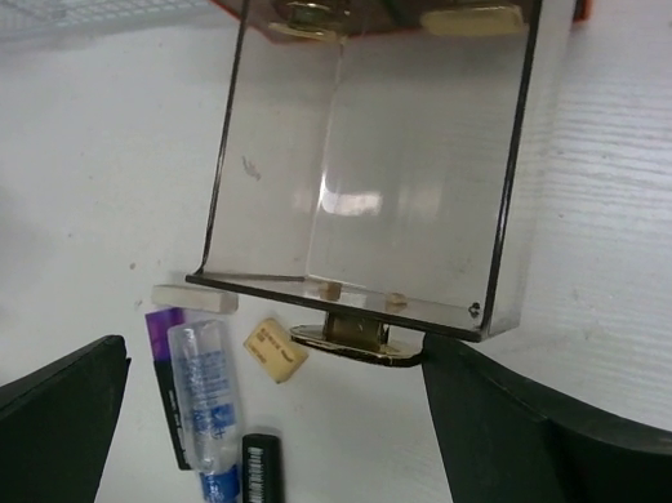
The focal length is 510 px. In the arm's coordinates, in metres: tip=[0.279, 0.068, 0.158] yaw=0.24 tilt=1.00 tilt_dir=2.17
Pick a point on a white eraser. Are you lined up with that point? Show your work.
White eraser: at (178, 295)
Spot straight below the gripper: (405, 319)
Offset right in the image ≈ -0.140 m
Offset up in the image ≈ 0.014 m
Image right, in the arm's axes = (cos(yaw), sin(yaw)) = (cos(0.24), sin(0.24)) = (0.971, 0.238)
Image up, in the arm's axes = (-sin(yaw), cos(yaw)) = (-0.238, 0.971)
Move = offset right * image right + offset up * image up = -0.140 * (0.971, 0.238) + 0.014 * (-0.238, 0.971) = (-0.139, -0.020) m
Goal = tip + move = (0.279, 0.068) + (-0.139, -0.020) = (0.140, 0.048) m
Length of the move = sqrt((-0.139)^2 + (-0.020)^2) = 0.140 m
Lined up (within 0.02 m)? 0.140 >= 0.02, so no
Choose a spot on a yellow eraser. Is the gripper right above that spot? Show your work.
Yellow eraser: at (270, 345)
Spot straight below the gripper: (405, 319)
Offset right in the image ≈ -0.077 m
Offset up in the image ≈ -0.015 m
Image right, in the arm's axes = (cos(yaw), sin(yaw)) = (cos(0.24), sin(0.24)) = (0.971, 0.238)
Image up, in the arm's axes = (-sin(yaw), cos(yaw)) = (-0.238, 0.971)
Move = offset right * image right + offset up * image up = -0.077 * (0.971, 0.238) + (-0.015) * (-0.238, 0.971) = (-0.071, -0.033) m
Goal = tip + move = (0.279, 0.068) + (-0.071, -0.033) = (0.208, 0.035) m
Length of the move = sqrt((-0.071)^2 + (-0.033)^2) = 0.078 m
Lined up (within 0.02 m)? 0.078 >= 0.02, so no
